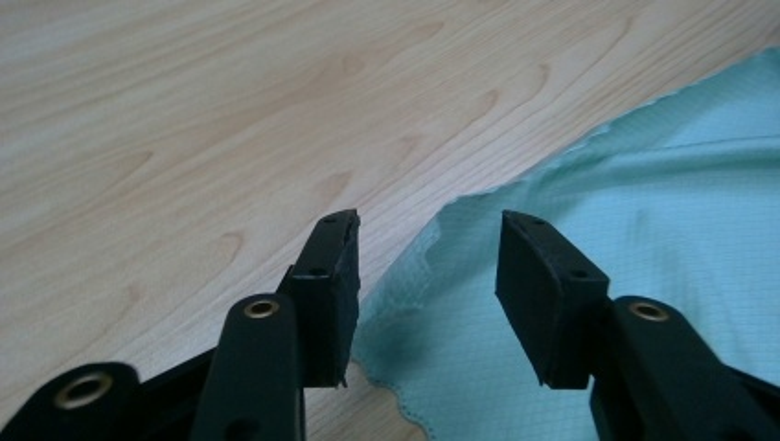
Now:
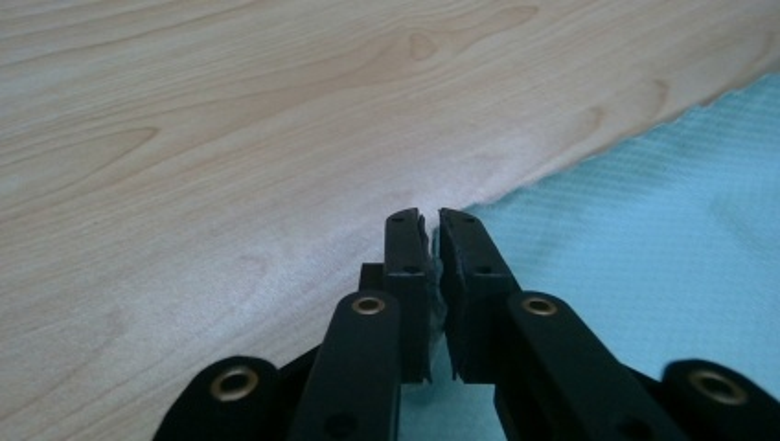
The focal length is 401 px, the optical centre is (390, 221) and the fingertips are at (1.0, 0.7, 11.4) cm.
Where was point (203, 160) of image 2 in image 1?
[189, 170]
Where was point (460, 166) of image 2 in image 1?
[387, 148]
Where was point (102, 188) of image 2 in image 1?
[113, 200]
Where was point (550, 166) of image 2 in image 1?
[458, 138]
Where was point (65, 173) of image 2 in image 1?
[84, 193]
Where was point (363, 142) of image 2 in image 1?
[311, 141]
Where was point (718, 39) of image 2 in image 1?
[588, 27]
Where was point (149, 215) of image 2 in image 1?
[151, 215]
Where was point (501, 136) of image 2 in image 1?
[418, 122]
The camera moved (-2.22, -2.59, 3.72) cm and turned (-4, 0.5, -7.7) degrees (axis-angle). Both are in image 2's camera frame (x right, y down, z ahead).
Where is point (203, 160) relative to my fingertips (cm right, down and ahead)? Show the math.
Same point in image 1: (189, 170)
Lens distortion: small
With the camera's turn undone = (189, 170) rotated by (4, -0.5, 7.7) degrees = (193, 114)
Parallax in y = 114 - 160 = -46 px
Pixels from centre = 114 - 221 = -107 px
Depth = (focal length * move down - pixels from centre * move ahead) / parallax = (401 * (-2.59) - (-107) * 3.72) / (-46) = (-1038.59 - (-398.04)) / (-46) = -640.55 / (-46) = 13.9 cm
Right of the camera = (x - centre x) * depth / focal length = (203 - 390) * 13.9 / 401 = -6.5 cm
Down from the camera = (y - centre y) * depth / focal length = (160 - 221) * 13.9 / 401 = -2.1 cm
Offset = (right, down, depth) - fingertips = (-6.5, -2.1, 13.9) - (1.0, 0.7, 11.4) = (-7.5, -2.8, 2.5) cm
If I closed now, would that point be between the fingertips? no
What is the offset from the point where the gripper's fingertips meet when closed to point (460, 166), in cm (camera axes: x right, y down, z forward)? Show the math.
Same point in image 1: (387, 148)
Lens distortion: small
With the camera's turn undone = (387, 148) rotated by (4, -0.5, 7.7) degrees = (395, 119)
Parallax in x = 395 - 460 = -65 px
Pixels from centre = 395 - 390 = 5 px
Depth = (focal length * move right - pixels from centre * move ahead) / parallax = (401 * (-2.22) - 5 * 3.72) / (-65) = (-890.22 - 18.6) / (-65) = -908.82 / (-65) = 14.0 cm
Right of the camera = (x - centre x) * depth / focal length = (460 - 390) * 14.0 / 401 = 2.4 cm
Down from the camera = (y - centre y) * depth / focal length = (166 - 221) * 14.0 / 401 = -1.9 cm
Offset = (right, down, depth) - fingertips = (2.4, -1.9, 14.0) - (1.0, 0.7, 11.4) = (1.4, -2.6, 2.6) cm
If I closed now, would that point be between the fingertips? no
